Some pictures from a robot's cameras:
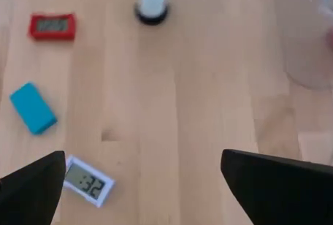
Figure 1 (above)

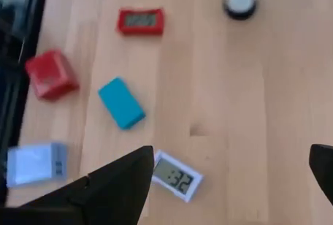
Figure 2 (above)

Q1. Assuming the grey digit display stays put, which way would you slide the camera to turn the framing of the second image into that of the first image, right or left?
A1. right

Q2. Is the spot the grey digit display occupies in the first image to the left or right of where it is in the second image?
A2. left

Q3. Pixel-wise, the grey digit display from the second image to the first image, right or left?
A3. left

